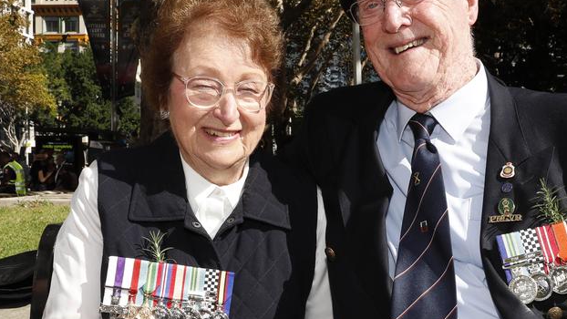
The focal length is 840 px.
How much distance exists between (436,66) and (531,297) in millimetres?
753

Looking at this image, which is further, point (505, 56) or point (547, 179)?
point (505, 56)

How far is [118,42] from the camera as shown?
16.1m

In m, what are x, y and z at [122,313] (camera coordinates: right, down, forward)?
(-0.45, 0.43, 2.43)

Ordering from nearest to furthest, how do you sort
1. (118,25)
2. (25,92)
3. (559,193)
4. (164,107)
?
(559,193)
(164,107)
(118,25)
(25,92)

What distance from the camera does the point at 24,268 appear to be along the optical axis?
11.5ft

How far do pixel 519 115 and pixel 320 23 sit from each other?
25496 millimetres

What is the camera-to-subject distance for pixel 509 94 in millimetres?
2492

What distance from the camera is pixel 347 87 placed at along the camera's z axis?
2.85 meters

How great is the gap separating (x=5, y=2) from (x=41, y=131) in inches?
1239

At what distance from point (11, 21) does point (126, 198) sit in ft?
45.6

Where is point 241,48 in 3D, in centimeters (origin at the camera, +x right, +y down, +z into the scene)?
(-13, -34, 264)

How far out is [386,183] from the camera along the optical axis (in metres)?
2.45

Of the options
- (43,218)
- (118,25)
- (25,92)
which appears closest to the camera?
(43,218)

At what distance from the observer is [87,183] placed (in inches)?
100

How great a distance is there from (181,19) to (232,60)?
206mm

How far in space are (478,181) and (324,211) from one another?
50cm

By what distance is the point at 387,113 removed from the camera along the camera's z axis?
2.70 meters

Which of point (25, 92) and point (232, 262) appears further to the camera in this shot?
point (25, 92)

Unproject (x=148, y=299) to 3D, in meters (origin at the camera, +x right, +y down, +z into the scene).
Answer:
(-0.38, 0.39, 2.42)

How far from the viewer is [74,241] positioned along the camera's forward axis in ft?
8.21

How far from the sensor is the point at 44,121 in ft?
243

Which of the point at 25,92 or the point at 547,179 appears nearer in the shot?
the point at 547,179
